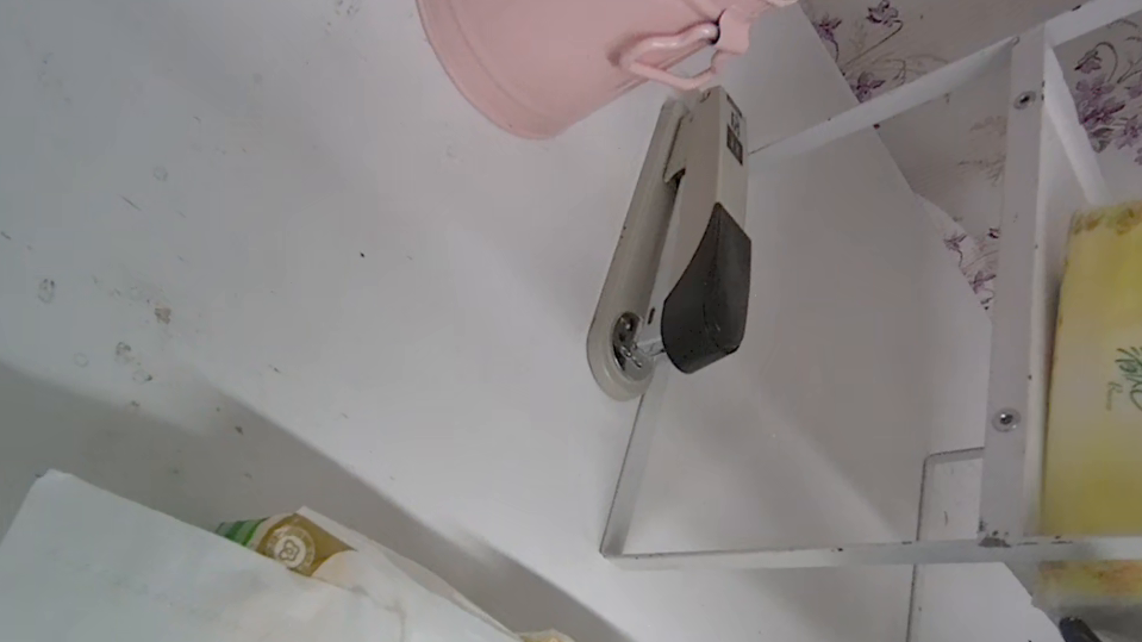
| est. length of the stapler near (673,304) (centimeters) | 13 |
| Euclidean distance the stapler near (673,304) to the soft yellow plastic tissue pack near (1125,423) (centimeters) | 16 |
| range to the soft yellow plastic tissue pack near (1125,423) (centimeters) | 22 |
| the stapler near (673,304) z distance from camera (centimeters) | 32 |
